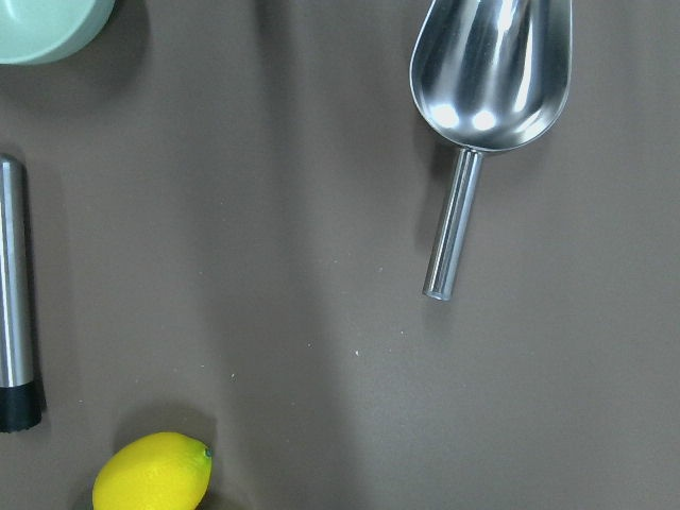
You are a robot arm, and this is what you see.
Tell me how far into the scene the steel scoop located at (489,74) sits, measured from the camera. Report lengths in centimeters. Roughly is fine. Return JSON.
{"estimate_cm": 33}
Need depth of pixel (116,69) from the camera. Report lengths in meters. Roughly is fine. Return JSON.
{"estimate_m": 0.37}
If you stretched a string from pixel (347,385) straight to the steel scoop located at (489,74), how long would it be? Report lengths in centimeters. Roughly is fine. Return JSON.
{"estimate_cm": 25}
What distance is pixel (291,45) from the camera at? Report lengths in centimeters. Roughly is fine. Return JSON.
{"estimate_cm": 35}
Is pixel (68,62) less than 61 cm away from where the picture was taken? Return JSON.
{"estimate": true}
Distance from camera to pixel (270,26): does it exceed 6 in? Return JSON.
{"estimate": true}
